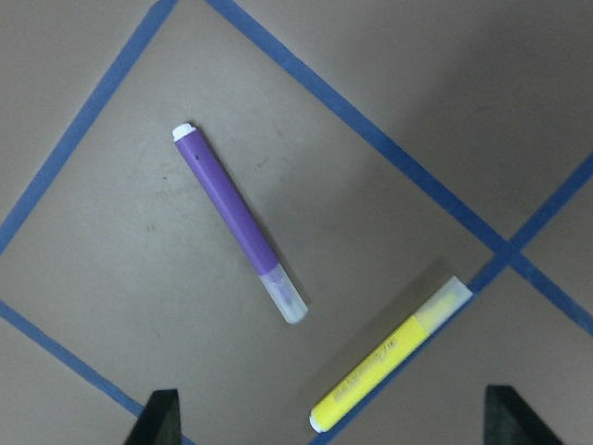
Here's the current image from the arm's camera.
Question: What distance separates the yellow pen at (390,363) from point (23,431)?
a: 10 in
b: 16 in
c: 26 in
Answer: a

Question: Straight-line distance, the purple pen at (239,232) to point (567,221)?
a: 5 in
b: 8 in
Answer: b

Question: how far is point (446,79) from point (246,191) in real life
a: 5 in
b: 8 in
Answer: a

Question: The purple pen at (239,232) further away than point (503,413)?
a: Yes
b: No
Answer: a

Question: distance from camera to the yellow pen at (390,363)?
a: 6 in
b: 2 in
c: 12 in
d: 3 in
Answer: c

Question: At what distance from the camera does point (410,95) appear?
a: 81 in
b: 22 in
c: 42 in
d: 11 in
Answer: d

